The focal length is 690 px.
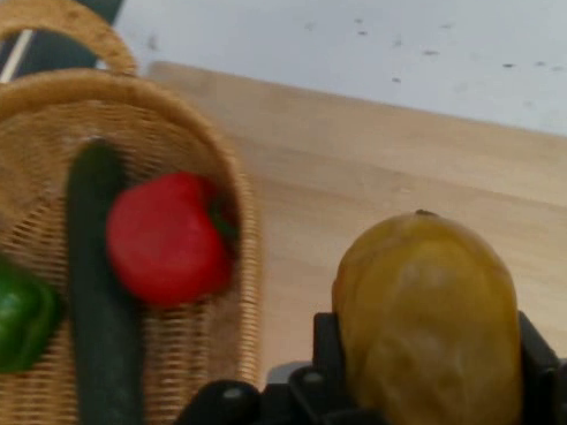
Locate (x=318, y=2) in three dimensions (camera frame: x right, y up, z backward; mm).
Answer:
(25, 150, -504)

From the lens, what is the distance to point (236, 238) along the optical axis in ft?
1.263

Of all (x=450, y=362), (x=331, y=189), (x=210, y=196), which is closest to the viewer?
(x=450, y=362)

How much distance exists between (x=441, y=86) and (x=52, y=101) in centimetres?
24.7

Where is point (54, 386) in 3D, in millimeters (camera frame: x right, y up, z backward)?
(-138, -105, -422)

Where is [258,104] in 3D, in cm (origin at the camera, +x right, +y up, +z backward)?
(-1.7, 7.4, -47.8)

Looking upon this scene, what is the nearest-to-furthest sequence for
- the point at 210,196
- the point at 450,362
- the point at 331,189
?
the point at 450,362, the point at 210,196, the point at 331,189

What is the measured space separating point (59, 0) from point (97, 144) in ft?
0.304

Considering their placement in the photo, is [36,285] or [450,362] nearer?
[450,362]

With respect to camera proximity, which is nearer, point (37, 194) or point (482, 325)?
point (482, 325)

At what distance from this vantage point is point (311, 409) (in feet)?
0.402

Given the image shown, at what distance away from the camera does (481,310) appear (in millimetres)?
150

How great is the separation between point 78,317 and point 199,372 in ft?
0.249

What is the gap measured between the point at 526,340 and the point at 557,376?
0.022 meters

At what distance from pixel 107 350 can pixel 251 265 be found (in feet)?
0.302

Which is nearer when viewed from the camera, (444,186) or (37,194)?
(444,186)

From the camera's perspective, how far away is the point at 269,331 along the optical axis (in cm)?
41.3

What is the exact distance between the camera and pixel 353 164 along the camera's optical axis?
1.454 feet

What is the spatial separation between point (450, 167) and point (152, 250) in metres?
0.187

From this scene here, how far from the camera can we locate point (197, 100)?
49.2cm

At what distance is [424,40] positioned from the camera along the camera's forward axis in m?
0.470

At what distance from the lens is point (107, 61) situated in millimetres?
419

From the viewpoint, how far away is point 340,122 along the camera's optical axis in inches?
18.02
